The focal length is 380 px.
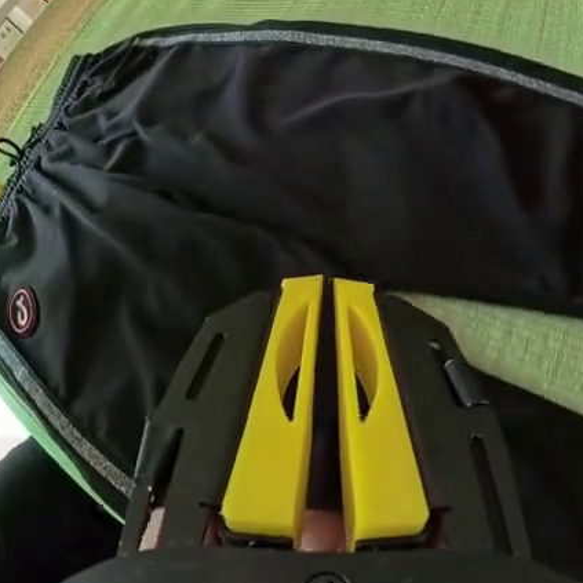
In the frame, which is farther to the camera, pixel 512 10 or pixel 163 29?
pixel 163 29

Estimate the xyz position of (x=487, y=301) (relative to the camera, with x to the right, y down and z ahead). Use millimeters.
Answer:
(110, 5, 200)

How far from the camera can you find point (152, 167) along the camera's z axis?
303 millimetres

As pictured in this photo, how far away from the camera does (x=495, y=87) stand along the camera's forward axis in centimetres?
22.8

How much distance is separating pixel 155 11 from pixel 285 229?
0.379m

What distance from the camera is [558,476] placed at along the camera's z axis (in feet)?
0.528

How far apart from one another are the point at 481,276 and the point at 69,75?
1.621 ft

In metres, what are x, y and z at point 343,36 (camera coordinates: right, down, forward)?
(0.040, -0.213, 0.280)

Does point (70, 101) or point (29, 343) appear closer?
point (29, 343)

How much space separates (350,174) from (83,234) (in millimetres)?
217

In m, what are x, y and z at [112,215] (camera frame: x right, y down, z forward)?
(-0.140, -0.058, 0.282)

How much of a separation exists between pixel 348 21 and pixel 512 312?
278 millimetres

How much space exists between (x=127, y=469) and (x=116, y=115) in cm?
32.0

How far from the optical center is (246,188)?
26.8 cm

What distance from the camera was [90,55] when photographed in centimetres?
38.7

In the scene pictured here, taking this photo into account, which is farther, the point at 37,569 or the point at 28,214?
the point at 28,214

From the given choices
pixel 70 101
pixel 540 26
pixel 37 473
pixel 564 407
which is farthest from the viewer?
pixel 70 101

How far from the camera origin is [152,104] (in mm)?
327

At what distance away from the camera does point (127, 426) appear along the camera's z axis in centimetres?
23.6

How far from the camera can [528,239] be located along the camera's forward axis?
0.198 metres

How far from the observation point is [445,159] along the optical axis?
22.6cm

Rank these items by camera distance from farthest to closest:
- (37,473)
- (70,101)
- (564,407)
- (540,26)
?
(70,101), (37,473), (540,26), (564,407)

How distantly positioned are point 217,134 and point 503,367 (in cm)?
26.4
